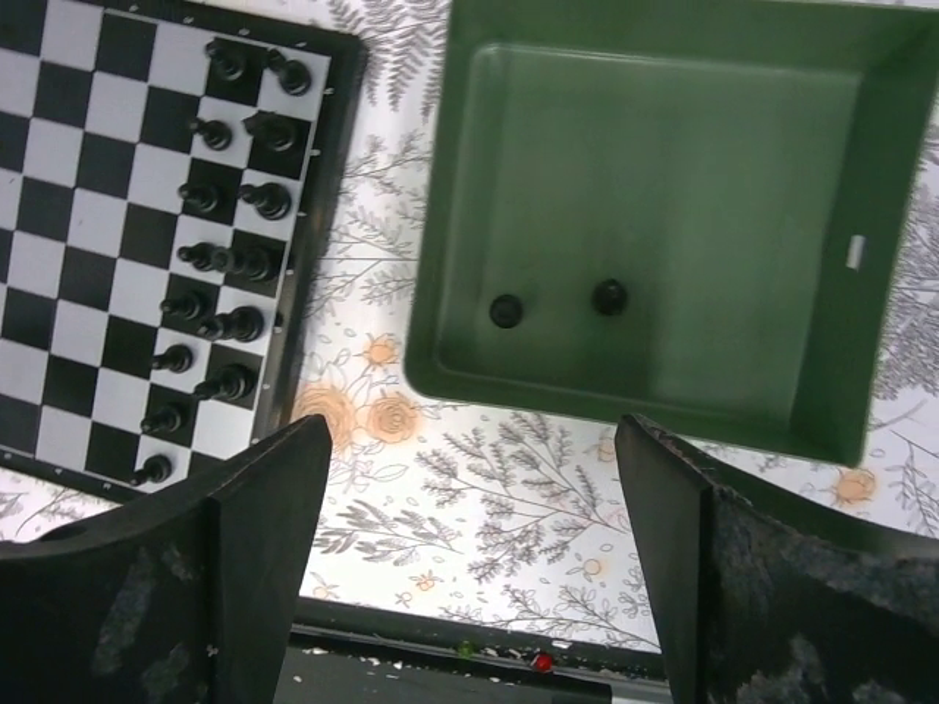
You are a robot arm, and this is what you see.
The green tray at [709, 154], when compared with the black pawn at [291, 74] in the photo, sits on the right.
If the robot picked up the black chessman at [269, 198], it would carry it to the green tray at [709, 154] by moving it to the right in the frame.
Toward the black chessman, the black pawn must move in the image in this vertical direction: down.
